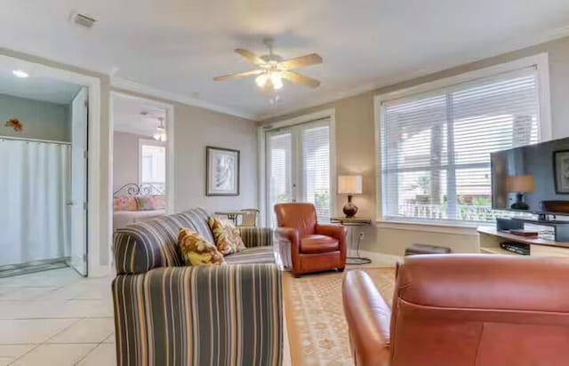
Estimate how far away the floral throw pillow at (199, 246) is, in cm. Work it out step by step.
Edges: (181, 254), (222, 255)
Real size: about 24.8 cm
Apparent size = sqrt((222 - 181)^2 + (255 - 254)^2) = 41 px
Focal length: about 300 px
Distance = focal length * real size / apparent size = 300 * 24.8 / 41 = 181.5 cm
